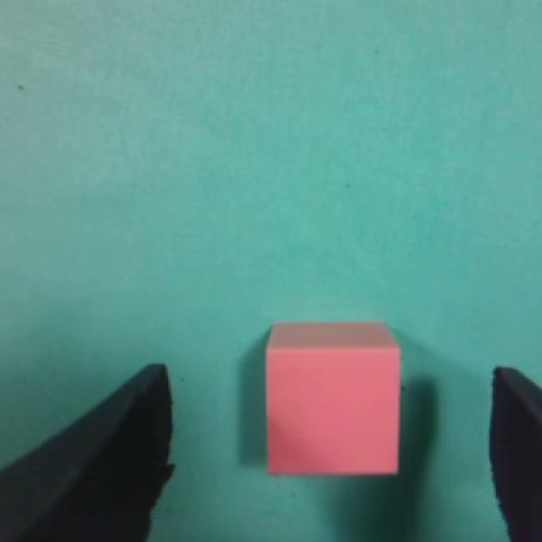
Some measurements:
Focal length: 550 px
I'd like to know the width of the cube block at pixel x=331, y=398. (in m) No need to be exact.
0.03 meters

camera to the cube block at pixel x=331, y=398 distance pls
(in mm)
141 millimeters

